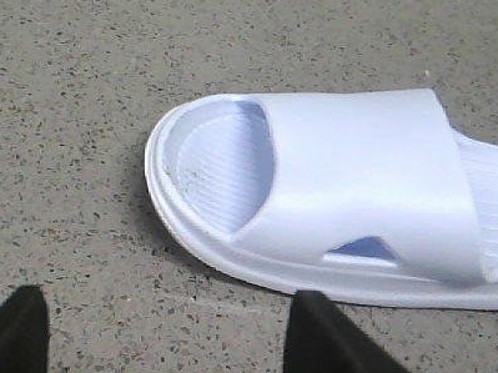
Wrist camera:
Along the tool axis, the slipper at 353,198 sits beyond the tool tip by 0.115 m.
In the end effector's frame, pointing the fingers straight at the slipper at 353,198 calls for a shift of 0.070 m right and 0.025 m down.
